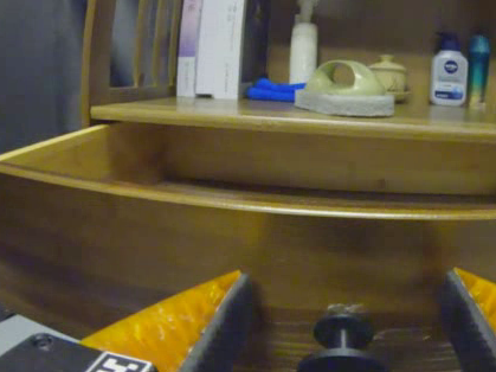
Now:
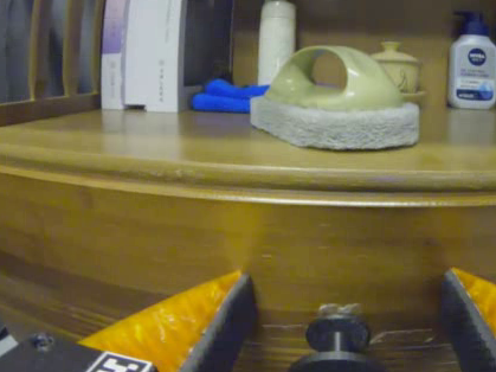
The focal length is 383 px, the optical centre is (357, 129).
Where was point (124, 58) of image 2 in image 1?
[197, 61]
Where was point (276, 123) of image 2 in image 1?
[316, 105]
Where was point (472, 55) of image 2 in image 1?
[448, 65]
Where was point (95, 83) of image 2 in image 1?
[173, 78]
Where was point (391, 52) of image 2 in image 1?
[386, 63]
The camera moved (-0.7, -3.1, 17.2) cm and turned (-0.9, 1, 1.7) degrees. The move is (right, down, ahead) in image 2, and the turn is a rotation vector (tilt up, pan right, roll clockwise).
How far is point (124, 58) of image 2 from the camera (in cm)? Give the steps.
Match in image 1: (197, 61)
Lens distortion: too large to triangulate
Depth ≈ 32.0 cm
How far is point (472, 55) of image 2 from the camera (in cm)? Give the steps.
Match in image 1: (448, 65)
Lens distortion: too large to triangulate
Depth ≈ 44.8 cm
